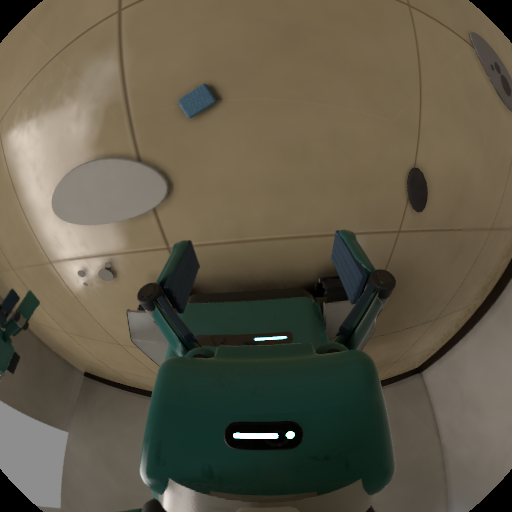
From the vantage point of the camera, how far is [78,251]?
15.34 inches

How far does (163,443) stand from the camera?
3.2 cm

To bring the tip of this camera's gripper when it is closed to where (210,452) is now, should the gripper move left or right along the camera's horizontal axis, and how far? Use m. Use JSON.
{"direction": "left", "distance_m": 0.016}

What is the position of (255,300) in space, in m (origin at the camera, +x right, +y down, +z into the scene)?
(-0.001, 0.085, 0.378)

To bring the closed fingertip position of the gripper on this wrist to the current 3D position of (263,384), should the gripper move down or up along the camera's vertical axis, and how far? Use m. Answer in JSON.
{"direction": "down", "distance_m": 0.039}

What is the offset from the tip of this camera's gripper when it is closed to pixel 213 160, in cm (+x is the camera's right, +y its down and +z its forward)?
(-7.2, -14.4, 14.9)

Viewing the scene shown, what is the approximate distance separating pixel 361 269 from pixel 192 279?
0.339ft

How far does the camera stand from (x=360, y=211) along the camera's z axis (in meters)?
0.340

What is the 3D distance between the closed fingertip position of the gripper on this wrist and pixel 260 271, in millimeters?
296

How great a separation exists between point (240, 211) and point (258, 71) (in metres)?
0.235

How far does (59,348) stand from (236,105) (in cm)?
219.0

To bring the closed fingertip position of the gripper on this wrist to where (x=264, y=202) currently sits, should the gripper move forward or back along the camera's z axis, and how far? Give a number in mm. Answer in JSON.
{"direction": "forward", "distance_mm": 196}

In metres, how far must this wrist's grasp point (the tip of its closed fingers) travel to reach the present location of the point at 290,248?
0.264

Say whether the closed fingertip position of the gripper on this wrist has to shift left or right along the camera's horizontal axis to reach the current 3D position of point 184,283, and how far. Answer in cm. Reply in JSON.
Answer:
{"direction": "left", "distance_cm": 4.9}

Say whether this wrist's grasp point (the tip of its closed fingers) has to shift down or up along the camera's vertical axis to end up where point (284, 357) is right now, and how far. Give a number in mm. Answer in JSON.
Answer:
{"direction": "down", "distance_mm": 36}

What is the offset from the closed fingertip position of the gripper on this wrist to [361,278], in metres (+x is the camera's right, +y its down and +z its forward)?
(0.048, 0.017, -0.044)

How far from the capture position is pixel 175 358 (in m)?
0.055

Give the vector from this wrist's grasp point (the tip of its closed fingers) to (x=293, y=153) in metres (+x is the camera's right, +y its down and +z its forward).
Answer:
(0.053, -0.154, 0.143)

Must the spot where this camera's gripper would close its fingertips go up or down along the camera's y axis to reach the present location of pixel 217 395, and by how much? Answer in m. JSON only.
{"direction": "down", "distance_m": 0.043}

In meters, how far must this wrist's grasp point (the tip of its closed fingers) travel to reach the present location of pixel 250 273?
0.301
